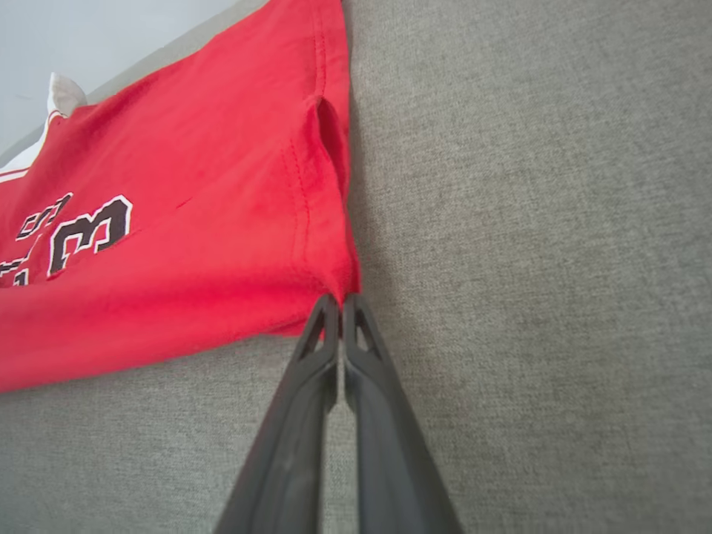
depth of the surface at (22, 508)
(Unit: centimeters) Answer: ~17.4 centimetres
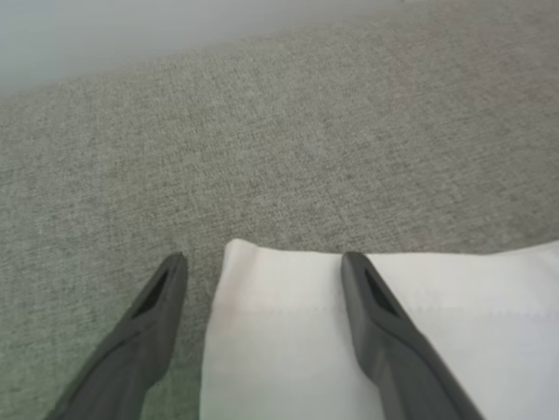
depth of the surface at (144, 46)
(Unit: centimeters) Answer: ~29.8 centimetres
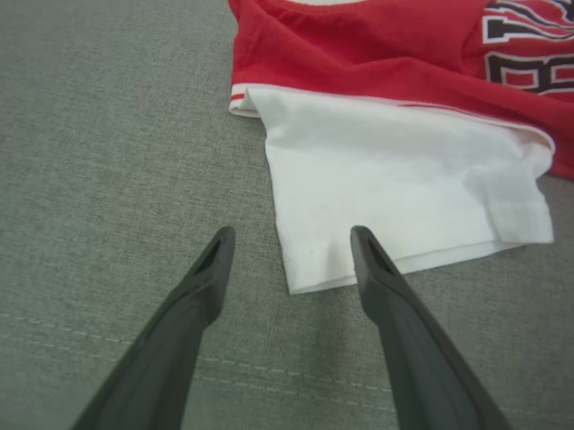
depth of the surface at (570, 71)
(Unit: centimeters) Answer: ~13.4 centimetres
